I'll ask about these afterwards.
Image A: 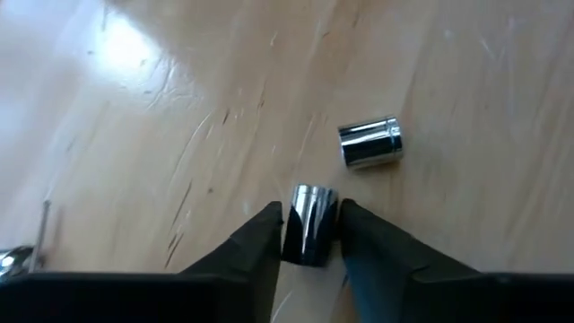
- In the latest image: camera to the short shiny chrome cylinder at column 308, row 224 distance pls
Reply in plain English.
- The camera is 84 mm from the short shiny chrome cylinder at column 308, row 224.
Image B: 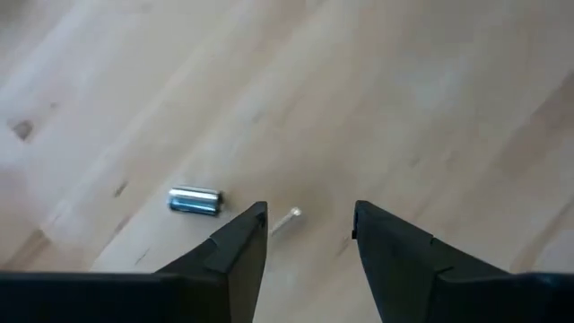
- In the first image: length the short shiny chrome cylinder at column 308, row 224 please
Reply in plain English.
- Looks like 23 mm.
